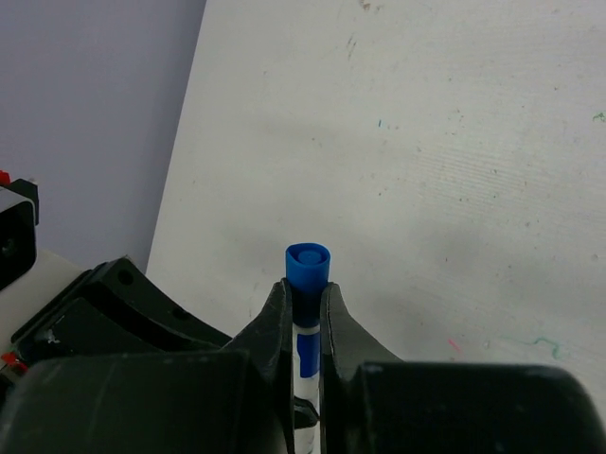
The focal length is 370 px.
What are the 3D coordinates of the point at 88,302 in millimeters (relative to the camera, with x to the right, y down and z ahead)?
(-104, 33, 173)

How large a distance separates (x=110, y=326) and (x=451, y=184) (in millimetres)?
245

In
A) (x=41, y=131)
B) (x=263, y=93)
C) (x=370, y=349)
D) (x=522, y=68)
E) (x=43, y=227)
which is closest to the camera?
(x=370, y=349)

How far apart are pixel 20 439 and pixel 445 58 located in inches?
13.18

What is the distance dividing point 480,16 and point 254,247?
30.6 cm

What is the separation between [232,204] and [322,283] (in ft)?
1.140

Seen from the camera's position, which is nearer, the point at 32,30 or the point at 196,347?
the point at 196,347

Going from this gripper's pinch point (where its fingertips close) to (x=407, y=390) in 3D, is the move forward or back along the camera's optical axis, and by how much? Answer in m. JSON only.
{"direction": "back", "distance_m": 0.117}

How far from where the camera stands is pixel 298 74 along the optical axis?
40.3cm

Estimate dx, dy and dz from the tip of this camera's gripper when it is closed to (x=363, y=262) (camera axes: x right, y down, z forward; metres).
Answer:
(0.048, 0.008, 0.184)

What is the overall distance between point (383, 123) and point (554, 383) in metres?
0.319

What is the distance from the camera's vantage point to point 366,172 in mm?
337

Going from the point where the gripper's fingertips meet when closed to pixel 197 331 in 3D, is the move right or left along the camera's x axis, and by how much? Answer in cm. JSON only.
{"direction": "left", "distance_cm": 5.5}

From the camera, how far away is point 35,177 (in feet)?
1.606

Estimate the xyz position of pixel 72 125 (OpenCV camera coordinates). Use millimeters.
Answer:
(-324, -147, 501)

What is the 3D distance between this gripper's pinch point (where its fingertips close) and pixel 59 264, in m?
0.127

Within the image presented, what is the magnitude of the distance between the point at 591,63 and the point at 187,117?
0.482 m

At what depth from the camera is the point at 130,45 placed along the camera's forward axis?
0.519 metres

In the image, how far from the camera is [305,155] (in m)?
0.388

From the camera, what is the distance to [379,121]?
1.089ft

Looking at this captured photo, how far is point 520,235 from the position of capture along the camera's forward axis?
25.2 cm

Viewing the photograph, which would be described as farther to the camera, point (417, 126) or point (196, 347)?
point (417, 126)

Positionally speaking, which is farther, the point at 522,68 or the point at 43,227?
the point at 43,227

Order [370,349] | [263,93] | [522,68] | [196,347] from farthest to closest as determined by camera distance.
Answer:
[263,93]
[522,68]
[196,347]
[370,349]

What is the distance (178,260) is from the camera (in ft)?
1.760

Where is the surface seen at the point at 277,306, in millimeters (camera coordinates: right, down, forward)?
(-10, 23, 117)

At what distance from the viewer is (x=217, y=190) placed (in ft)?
1.598
